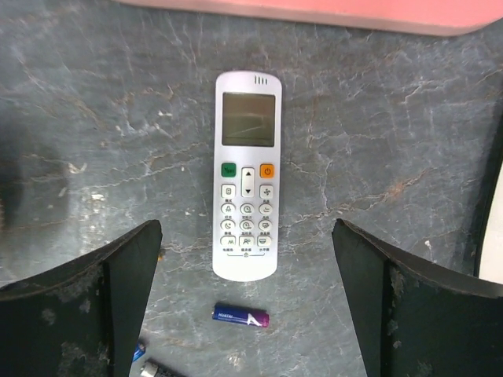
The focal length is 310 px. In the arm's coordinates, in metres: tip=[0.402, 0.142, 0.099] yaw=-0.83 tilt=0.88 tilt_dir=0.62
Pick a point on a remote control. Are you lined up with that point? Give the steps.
Remote control: pixel (245, 175)
Spot straight below the gripper: (232, 214)
Gap right in the image ≈ 0.009 m
Gap up in the image ≈ 0.027 m
Image right, in the arm's axes = (cos(yaw), sin(yaw)) = (cos(-0.83), sin(-0.83)) = (0.675, -0.738)
Image up, in the arm's axes = (-sin(yaw), cos(yaw)) = (0.738, 0.675)
Move = gap right × image right + gap up × image up = 0.009 × (0.675, -0.738) + 0.027 × (0.738, 0.675) = (0.026, 0.012) m
New position = tip + move = (0.402, 0.142) + (0.026, 0.012) = (0.428, 0.154) m
Distance to move = √(0.026² + 0.012²) = 0.029 m
Lined up (within 0.02 m)? 0.029 ≥ 0.02, so no
